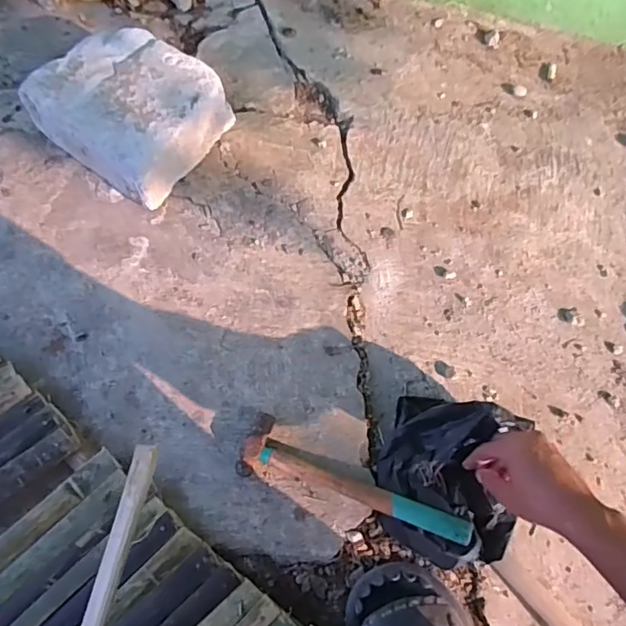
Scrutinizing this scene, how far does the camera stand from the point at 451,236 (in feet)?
2.649

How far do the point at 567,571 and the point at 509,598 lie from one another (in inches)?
3.30

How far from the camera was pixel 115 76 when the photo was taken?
771 mm

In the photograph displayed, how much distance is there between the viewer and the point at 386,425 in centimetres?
69.0

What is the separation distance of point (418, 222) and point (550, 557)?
48.2cm

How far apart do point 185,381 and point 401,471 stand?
29.7 centimetres

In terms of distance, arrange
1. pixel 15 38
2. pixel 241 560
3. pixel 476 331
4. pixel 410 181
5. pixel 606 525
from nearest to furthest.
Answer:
pixel 606 525, pixel 241 560, pixel 476 331, pixel 410 181, pixel 15 38

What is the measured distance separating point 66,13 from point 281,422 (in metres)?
0.787

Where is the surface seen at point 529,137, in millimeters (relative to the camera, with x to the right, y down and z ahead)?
(326, -257, 876)

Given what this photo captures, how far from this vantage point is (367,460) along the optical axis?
2.180 feet

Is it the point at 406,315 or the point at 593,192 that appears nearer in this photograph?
the point at 406,315

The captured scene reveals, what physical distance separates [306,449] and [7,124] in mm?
682

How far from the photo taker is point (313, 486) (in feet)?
2.113

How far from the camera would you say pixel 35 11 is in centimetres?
96.2

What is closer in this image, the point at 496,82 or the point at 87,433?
the point at 87,433

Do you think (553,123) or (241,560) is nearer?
(241,560)

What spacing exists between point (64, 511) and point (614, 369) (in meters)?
0.734

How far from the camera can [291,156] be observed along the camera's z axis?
85.0 cm

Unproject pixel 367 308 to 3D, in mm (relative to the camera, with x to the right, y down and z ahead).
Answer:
(75, 0, 757)

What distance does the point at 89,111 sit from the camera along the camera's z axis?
2.461 feet

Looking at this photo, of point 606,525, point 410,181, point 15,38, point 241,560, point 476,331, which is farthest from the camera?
point 15,38

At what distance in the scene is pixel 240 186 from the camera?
827 mm

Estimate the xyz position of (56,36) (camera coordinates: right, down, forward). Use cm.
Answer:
(-42.3, -44.4, 95.0)
